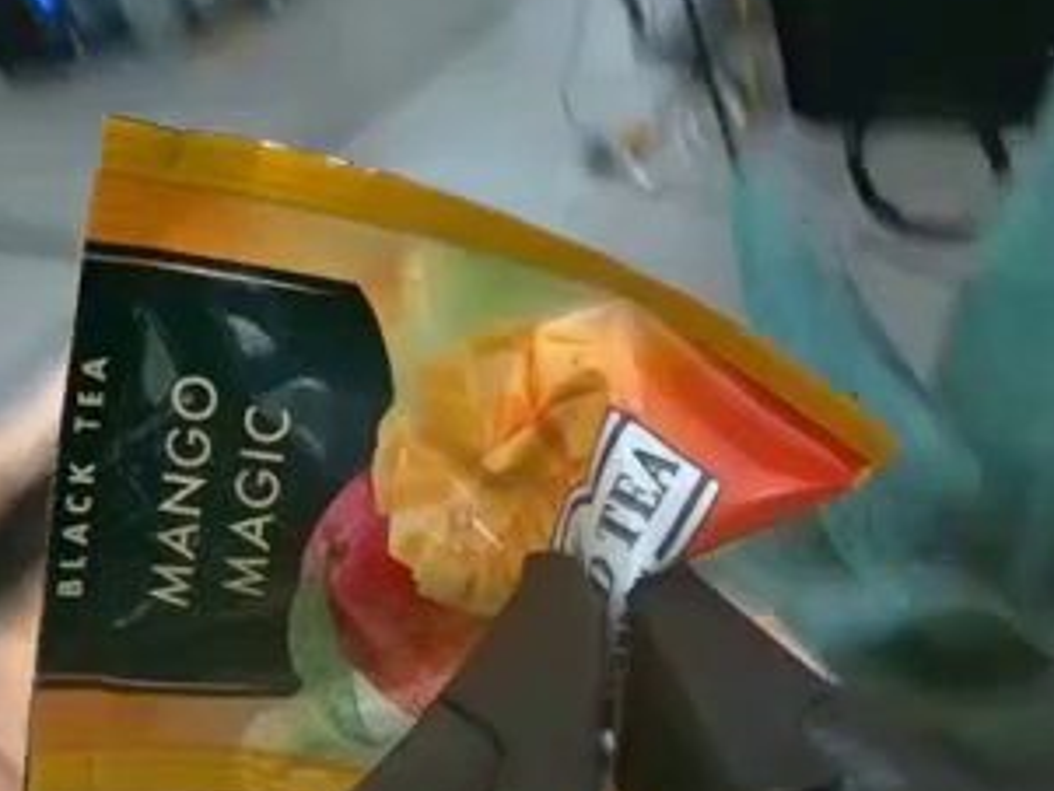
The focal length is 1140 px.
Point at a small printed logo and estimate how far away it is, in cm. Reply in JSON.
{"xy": [639, 509], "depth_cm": 10.8}
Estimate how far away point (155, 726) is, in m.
0.117
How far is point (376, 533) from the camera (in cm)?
11.4
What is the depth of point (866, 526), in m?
0.281
